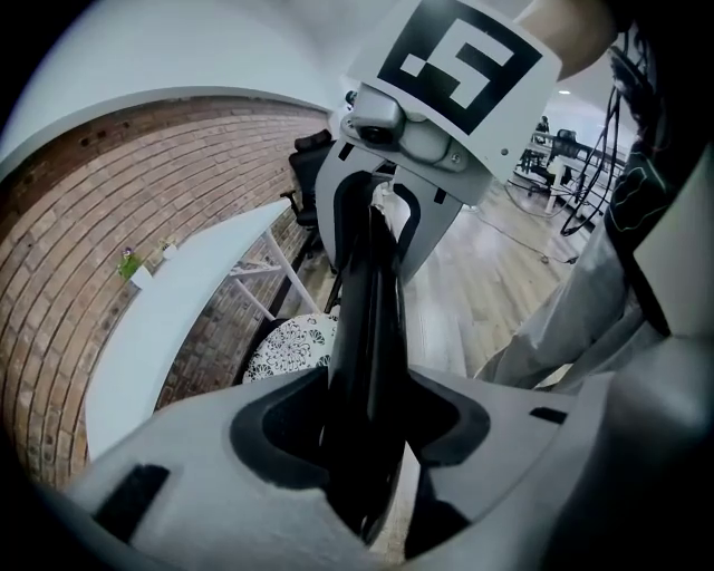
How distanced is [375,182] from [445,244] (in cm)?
139.8

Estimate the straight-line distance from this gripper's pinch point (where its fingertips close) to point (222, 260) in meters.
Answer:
0.317

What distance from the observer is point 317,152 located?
49.40 inches

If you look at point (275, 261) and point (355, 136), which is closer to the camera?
point (355, 136)

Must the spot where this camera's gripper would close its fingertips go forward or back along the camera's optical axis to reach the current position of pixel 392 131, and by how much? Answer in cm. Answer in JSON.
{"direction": "back", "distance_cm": 3.1}

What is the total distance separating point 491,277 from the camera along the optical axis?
1.004 m

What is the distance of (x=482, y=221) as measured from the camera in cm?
146.9

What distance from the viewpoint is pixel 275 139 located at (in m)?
1.080

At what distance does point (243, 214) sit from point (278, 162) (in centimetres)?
108.5

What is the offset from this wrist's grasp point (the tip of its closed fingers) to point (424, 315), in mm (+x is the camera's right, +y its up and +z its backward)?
(386, -132, -818)

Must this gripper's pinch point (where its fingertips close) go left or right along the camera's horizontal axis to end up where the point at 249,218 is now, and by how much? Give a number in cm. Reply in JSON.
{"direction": "left", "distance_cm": 31.7}

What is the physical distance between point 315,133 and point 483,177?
8.629ft

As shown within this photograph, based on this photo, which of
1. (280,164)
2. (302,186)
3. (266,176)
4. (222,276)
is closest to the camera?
(222,276)

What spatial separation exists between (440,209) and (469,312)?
1004 millimetres

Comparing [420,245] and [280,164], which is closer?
[420,245]

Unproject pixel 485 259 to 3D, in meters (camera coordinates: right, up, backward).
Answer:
(1.010, 0.188, -1.122)

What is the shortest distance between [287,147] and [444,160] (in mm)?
1816

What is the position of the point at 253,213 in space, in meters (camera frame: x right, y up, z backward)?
(-0.311, 0.212, -0.443)

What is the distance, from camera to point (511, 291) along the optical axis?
89.2 centimetres

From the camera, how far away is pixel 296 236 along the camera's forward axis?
1.460 meters

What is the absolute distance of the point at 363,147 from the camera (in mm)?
100

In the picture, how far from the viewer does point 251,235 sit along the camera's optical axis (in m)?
0.315

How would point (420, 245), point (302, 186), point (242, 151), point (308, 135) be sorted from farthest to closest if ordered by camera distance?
point (308, 135) > point (302, 186) > point (242, 151) > point (420, 245)

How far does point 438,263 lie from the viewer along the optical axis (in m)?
1.178

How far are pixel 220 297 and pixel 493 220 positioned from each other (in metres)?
2.426

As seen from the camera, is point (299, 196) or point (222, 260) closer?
point (222, 260)

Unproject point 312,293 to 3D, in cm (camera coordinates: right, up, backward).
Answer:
(-32.5, -7.9, -122.7)
